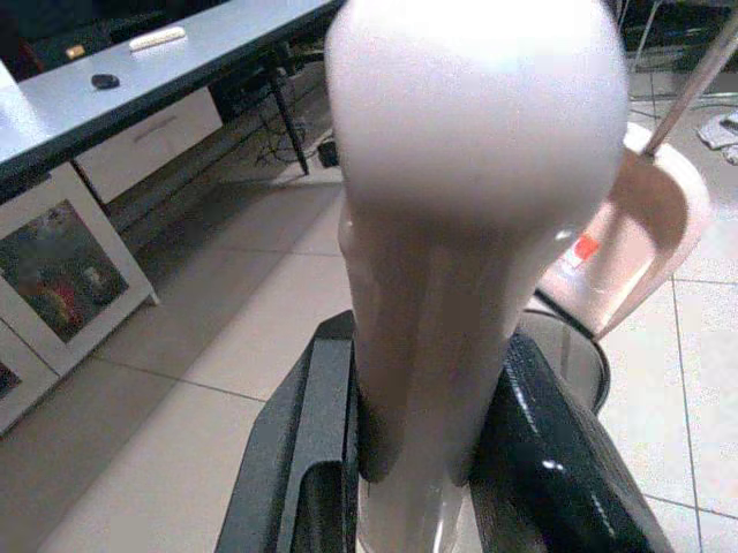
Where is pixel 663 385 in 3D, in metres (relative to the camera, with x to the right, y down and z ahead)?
(0.515, 0.196, 0.830)

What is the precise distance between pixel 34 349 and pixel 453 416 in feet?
4.70

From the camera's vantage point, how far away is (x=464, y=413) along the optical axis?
6.4cm

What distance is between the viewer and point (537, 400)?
0.07m

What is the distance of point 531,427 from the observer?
0.06m

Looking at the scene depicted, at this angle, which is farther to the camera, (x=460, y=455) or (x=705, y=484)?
(x=705, y=484)

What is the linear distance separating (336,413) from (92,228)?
1.43 meters

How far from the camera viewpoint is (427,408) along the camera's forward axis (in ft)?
0.20

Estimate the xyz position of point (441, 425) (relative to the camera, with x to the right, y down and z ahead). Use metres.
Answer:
(0.009, 0.020, 0.064)

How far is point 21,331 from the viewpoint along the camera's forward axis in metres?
1.16

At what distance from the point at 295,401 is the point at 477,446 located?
0.03m

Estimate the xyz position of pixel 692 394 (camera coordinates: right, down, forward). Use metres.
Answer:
(0.552, 0.207, 0.810)

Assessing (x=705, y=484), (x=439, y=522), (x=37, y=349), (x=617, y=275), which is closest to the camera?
(x=439, y=522)

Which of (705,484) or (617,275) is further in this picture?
(705,484)

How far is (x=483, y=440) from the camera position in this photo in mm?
72

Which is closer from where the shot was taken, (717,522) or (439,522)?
(439,522)

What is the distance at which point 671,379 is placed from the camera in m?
0.84

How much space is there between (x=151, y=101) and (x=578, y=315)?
63.7cm

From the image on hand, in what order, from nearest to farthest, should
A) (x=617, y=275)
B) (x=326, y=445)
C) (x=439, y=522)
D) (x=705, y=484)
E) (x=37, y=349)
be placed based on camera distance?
(x=326, y=445) → (x=439, y=522) → (x=617, y=275) → (x=705, y=484) → (x=37, y=349)

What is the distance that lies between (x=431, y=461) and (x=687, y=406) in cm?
92.0

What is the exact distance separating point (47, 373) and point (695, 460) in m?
1.45

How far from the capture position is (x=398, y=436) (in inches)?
2.62

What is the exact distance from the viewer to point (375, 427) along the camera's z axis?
0.226ft
